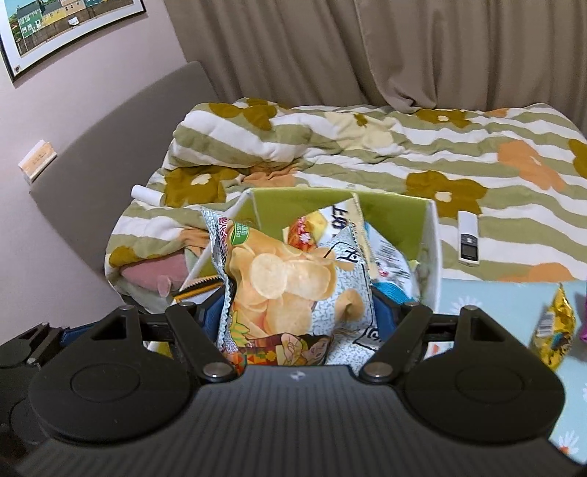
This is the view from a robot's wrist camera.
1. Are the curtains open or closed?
Closed
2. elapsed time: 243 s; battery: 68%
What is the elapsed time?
243 s
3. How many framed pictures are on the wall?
There is one framed picture on the wall.
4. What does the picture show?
A robot gripper holds a colorful snack bag over an open box of packets on a bed with a striped, flowered quilt.
5. How much distance separates the camera from the spot at (368, 72)? Tell me briefly.
About 43.1 in from the camera.
